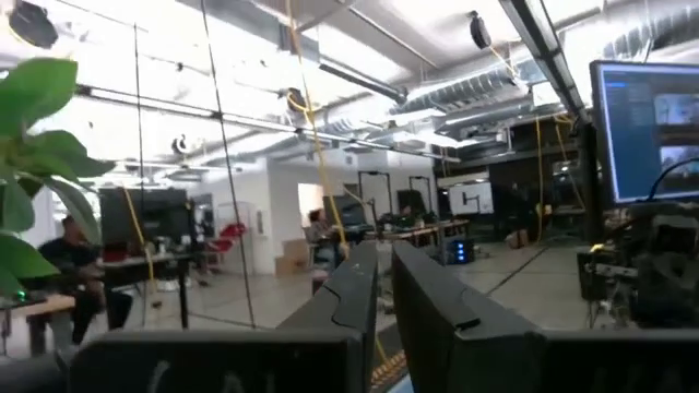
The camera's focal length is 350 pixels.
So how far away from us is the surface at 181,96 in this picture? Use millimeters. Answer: Approximately 4202 millimeters.
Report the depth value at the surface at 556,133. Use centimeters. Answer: The camera is 628.7 centimeters from the surface at 556,133.
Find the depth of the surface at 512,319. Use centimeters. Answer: 6.1 centimeters.
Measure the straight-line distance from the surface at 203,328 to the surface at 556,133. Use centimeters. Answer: I'd say 639.1 centimeters.
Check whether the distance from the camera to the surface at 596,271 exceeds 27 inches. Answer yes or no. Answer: No.
